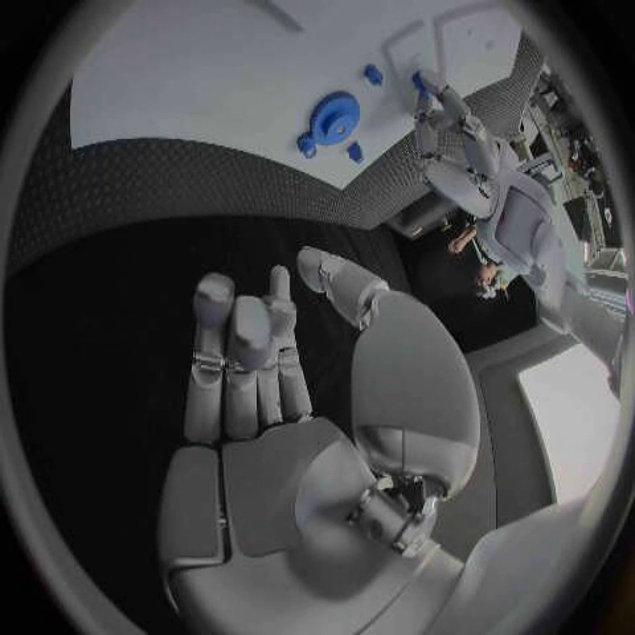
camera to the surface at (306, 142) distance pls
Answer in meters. about 0.165 meters
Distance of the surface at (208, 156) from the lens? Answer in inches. about 5.4 inches
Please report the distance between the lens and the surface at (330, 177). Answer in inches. about 10.7 inches
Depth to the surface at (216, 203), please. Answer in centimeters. about 20.3 centimeters
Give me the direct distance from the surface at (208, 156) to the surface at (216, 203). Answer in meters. about 0.071 meters
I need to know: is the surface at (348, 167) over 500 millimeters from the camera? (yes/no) no
